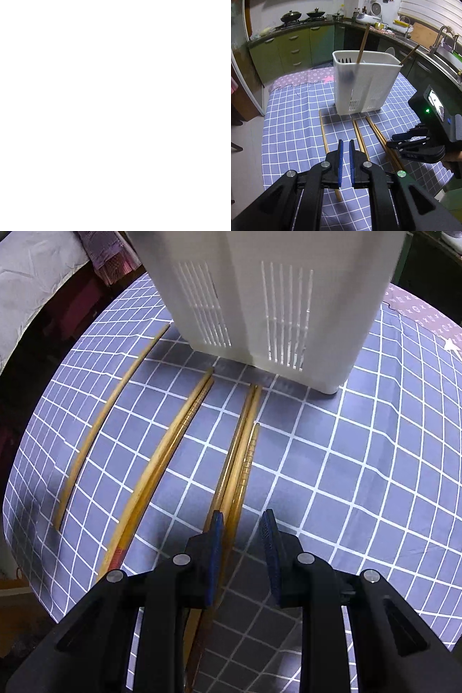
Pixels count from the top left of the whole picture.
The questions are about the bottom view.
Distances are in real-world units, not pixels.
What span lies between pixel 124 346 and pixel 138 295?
4.97 inches

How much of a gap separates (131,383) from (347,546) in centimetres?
22.0

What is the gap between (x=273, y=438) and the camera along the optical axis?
0.473 feet

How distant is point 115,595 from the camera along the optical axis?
0.057 meters

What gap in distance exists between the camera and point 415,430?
126mm

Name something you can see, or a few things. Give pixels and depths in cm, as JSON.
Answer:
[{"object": "single stick", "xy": [102, 413], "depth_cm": 18.0}]

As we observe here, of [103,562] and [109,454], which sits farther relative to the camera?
[109,454]

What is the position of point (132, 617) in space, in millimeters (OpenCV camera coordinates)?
(-35, 53, 56)

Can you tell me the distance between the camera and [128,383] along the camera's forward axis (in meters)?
0.184

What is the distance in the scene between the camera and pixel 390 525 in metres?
0.115

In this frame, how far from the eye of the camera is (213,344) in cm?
15.2

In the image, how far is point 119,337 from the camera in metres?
0.211

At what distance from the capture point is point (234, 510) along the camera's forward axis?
5.35 inches

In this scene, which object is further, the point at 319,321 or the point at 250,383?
the point at 250,383

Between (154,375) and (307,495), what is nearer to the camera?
(307,495)

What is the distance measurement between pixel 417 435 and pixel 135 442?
0.742 feet

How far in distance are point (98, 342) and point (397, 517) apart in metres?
0.368

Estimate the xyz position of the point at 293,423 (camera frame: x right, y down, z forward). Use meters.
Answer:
(0.042, -0.027, 0.144)
